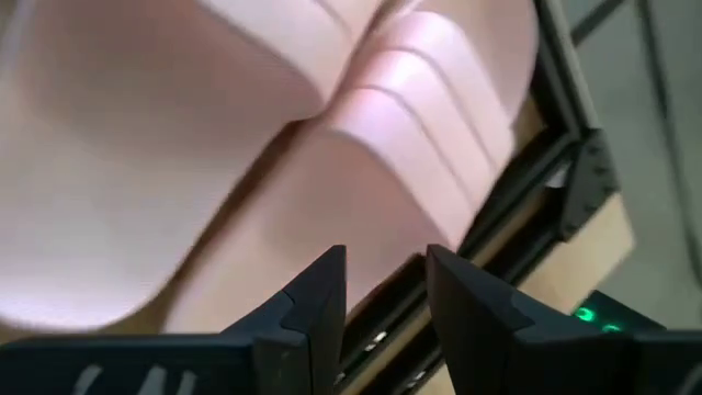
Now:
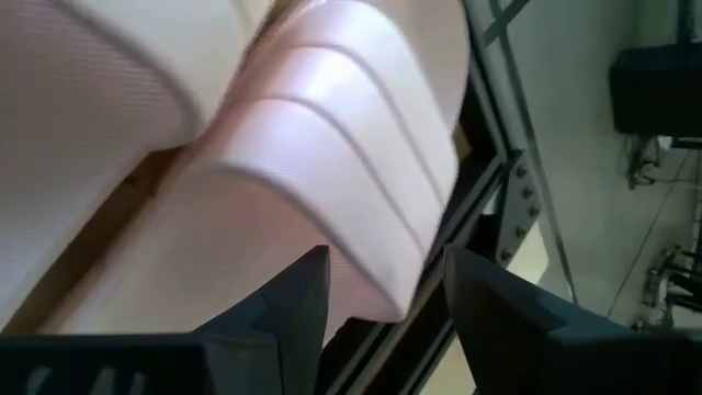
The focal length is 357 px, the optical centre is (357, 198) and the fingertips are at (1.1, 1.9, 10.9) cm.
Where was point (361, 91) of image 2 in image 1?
[427, 84]
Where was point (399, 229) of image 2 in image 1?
[454, 187]
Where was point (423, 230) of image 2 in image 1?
[476, 190]
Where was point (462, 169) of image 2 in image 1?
[532, 144]
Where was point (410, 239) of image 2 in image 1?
[463, 195]
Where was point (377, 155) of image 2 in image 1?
[437, 129]
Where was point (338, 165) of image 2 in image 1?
[407, 136]
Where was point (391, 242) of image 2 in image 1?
[445, 195]
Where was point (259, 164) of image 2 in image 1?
[352, 133]
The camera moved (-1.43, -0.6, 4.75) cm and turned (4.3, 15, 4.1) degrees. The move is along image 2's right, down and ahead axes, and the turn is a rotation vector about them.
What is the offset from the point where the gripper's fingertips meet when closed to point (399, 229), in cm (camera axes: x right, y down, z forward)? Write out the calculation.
Match in image 1: (454, 187)
Lens distortion: small
With the camera's turn undone = (454, 187) rotated by (-4.3, -15, -4.1) degrees = (358, 210)
Parallax in x = 358 - 399 = -41 px
Pixels from centre = 358 - 357 = 1 px
Depth = (focal length × move right - pixels from centre × move ahead) / parallax = (357 × (-1.43) - 1 × 4.75) / (-41) = (-510.51 - 4.75) / (-41) = -515.26 / (-41) = 12.6 cm
Right of the camera = (x - centre x) × depth / focal length = (399 - 357) × 12.6 / 357 = 1.5 cm
Down from the camera = (y - centre y) × depth / focal length = (229 - 198) × 12.6 / 357 = 1.1 cm
From the fingertips = (right, down, depth) - fingertips = (1.5, 1.1, 12.6) - (1.1, 1.9, 10.9) = (0.4, -0.8, 1.7) cm
Between the fingers? no
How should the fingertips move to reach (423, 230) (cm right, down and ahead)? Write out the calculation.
Match in image 1: (476, 190)
Lens distortion: small
With the camera's turn undone = (476, 190) rotated by (-4.3, -15, -4.1) degrees = (379, 212)
Parallax in x = 379 - 423 = -44 px
Pixels from centre = 379 - 357 = 22 px
Depth = (focal length × move right - pixels from centre × move ahead) / parallax = (357 × (-1.43) - 22 × 4.75) / (-44) = (-510.51 - 104.5) / (-44) = -615.01 / (-44) = 14.0 cm
Right of the camera = (x - centre x) × depth / focal length = (423 - 357) × 14.0 / 357 = 2.6 cm
Down from the camera = (y - centre y) × depth / focal length = (230 - 198) × 14.0 / 357 = 1.3 cm
From the fingertips = (right, down, depth) - fingertips = (2.6, 1.3, 14.0) - (1.1, 1.9, 10.9) = (1.5, -0.6, 3.1) cm
Between the fingers? no
